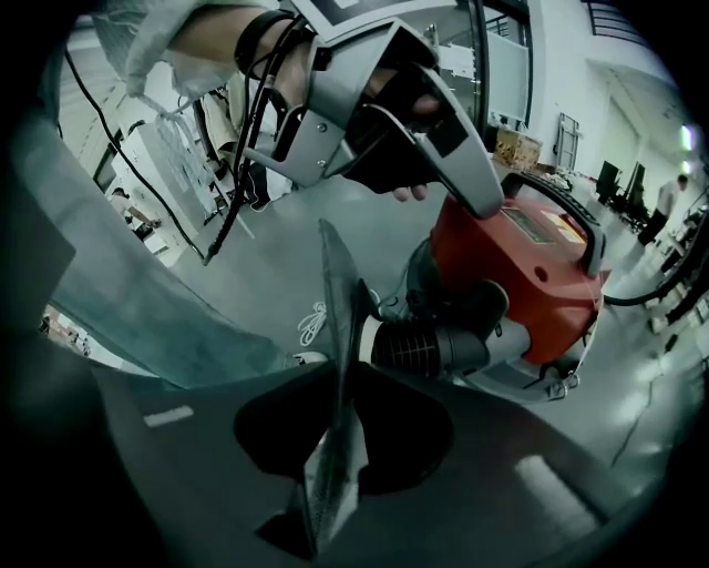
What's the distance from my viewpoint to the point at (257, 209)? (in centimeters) The depth is 149.8 centimeters.
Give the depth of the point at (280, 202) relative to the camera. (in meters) The point at (280, 202) sits about 1.488 meters away.
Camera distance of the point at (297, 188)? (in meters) I'd say 1.653 meters.
